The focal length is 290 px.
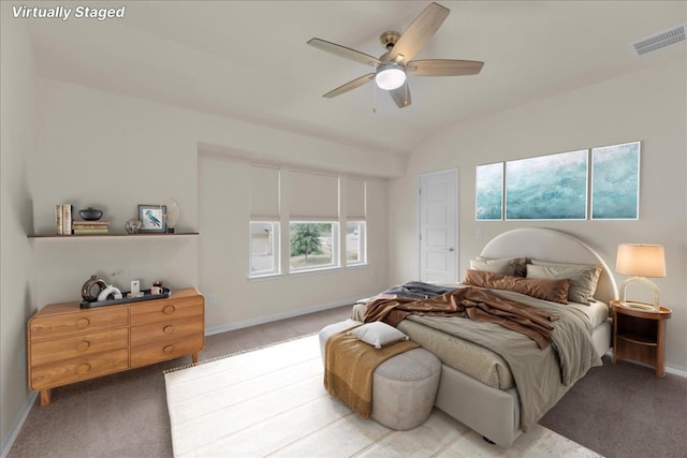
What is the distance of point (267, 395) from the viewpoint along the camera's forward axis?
94.4 inches

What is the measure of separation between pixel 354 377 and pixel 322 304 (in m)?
2.82

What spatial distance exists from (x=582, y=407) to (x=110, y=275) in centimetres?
437

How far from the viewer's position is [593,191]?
3.41m

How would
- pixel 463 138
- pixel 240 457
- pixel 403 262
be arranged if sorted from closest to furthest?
pixel 240 457
pixel 463 138
pixel 403 262

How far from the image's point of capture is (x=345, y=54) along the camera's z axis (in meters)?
2.13

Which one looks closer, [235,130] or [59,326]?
[59,326]

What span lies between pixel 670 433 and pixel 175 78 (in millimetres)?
4969

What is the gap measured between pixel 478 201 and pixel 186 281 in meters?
4.15

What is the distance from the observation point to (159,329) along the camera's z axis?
2734 mm

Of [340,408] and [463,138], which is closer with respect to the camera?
[340,408]

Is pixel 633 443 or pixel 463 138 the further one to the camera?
pixel 463 138

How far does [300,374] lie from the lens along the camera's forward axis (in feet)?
8.91

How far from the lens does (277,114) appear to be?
3703mm

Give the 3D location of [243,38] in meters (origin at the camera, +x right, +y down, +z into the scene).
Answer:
(-0.88, -1.68, 2.57)

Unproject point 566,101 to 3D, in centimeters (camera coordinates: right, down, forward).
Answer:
(272, -156, 356)

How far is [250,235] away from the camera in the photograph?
4168 millimetres

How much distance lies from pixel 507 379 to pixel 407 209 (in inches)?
154

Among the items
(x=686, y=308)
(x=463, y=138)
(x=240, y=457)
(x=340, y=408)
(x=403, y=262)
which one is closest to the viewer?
(x=240, y=457)

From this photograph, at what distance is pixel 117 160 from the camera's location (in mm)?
2982

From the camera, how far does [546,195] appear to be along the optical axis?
3.78 meters

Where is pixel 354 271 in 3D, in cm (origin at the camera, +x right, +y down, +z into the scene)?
(21, 78, 533)

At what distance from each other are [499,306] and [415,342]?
2.80ft
